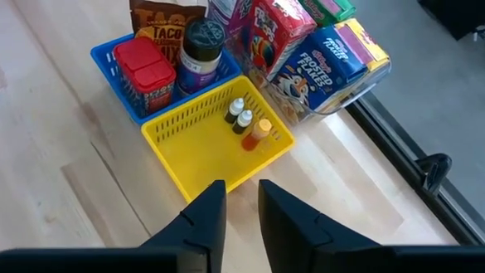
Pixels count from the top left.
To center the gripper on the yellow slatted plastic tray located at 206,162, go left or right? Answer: left
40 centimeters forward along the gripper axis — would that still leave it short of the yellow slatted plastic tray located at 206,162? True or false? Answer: false
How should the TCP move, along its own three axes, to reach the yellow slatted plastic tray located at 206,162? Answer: 3.2 centimeters left / 8.6 centimeters down / 22.9 centimeters forward
